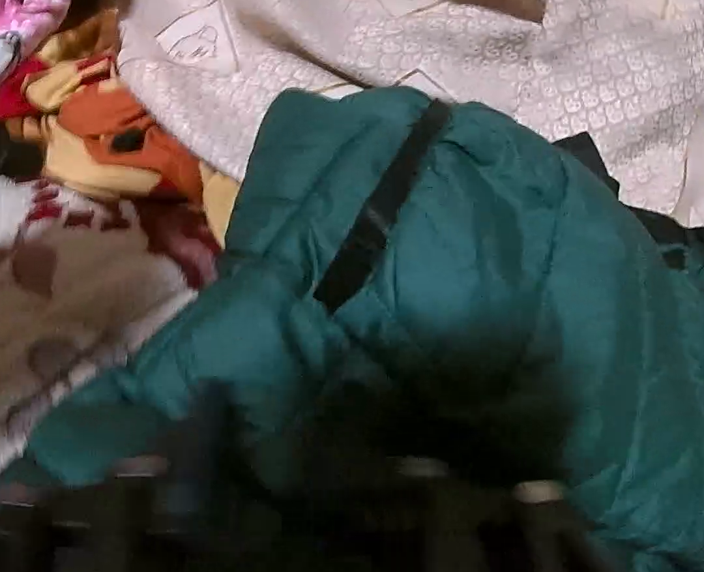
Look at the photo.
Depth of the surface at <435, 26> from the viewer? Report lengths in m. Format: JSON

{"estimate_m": 0.250}

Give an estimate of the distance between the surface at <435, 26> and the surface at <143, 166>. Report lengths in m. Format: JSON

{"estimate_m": 0.239}

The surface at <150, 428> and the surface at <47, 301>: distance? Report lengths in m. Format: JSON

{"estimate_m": 0.112}

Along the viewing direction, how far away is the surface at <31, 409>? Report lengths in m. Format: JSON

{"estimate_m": 0.116}

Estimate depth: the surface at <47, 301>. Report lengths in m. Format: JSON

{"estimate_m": 0.159}

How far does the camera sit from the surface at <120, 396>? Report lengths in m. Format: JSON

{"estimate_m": 0.114}

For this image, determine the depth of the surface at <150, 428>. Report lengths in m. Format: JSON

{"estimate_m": 0.105}

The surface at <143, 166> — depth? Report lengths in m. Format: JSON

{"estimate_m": 0.240}

